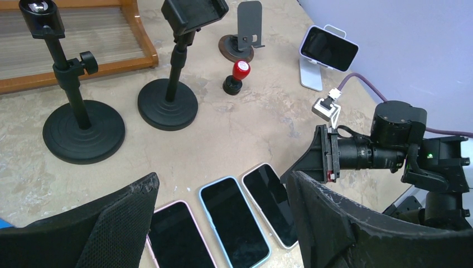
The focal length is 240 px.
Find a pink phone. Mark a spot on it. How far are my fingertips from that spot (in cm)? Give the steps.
Where the fingertips would meet: at (227, 177), depth: about 14.8 cm
Pink phone: at (178, 234), depth: about 35.7 cm
Ahead = object depth - fingertip depth = 35.7 - 14.8 = 20.9 cm
Right of the fingertips: about -8.4 cm
Down from the fingertips: about 12.2 cm
Distance = sqrt(ahead^2 + right^2 + down^2) = sqrt(20.9^2 + (-8.4)^2 + 12.2^2) = 25.6 cm
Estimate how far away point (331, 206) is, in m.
0.09
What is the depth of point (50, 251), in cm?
6.2
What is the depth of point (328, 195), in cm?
10.4
